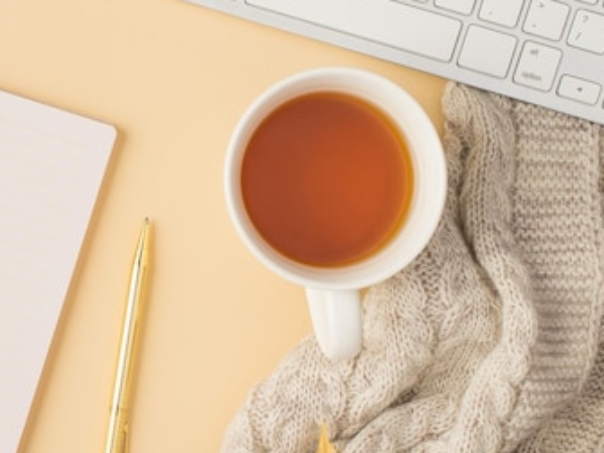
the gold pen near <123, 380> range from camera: 704 millimetres
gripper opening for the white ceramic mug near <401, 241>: 84 millimetres
